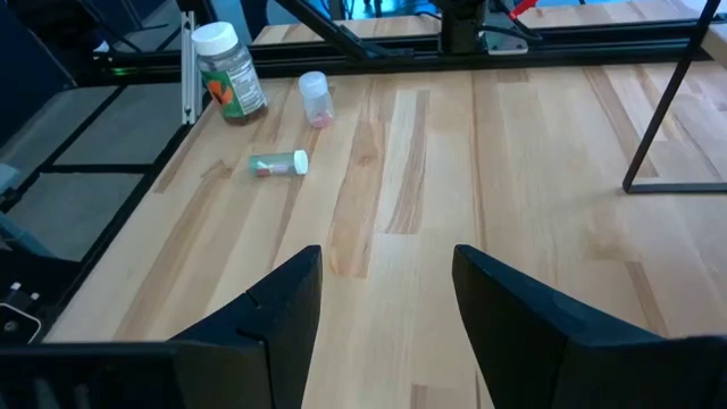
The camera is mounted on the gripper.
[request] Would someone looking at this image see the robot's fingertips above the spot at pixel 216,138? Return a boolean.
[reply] False.
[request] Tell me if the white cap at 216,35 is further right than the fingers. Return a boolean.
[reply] False
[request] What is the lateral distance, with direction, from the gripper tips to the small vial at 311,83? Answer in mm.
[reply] Left: 68 mm.
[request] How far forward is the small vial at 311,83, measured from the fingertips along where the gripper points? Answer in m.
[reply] 0.348 m.
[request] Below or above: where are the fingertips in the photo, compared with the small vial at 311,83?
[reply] Below.
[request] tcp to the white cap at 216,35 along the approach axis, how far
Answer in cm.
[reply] 35.8 cm.
